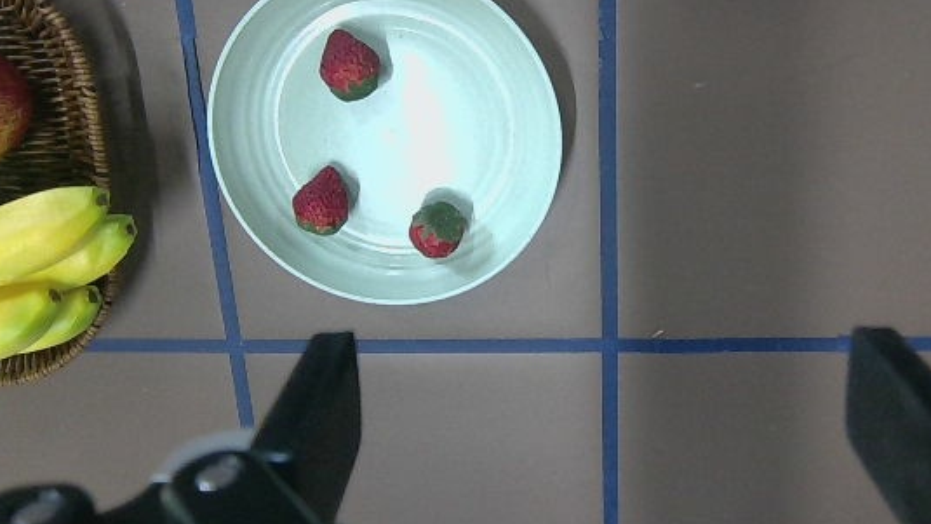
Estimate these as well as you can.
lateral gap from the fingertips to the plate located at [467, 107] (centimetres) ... left by 6.1
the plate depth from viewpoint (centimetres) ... 46.0
